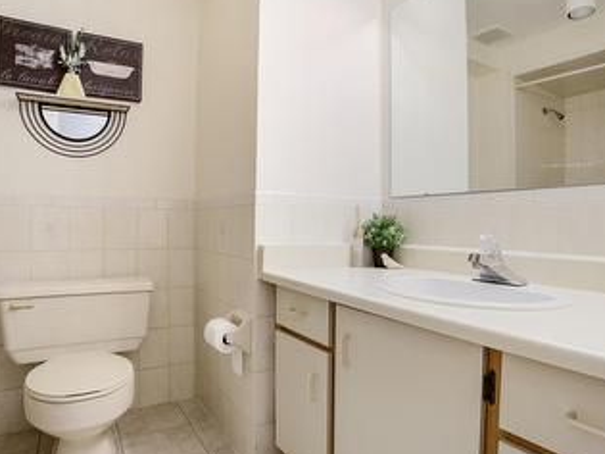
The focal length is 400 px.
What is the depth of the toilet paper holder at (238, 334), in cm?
150.0
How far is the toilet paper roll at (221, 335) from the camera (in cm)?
151.6
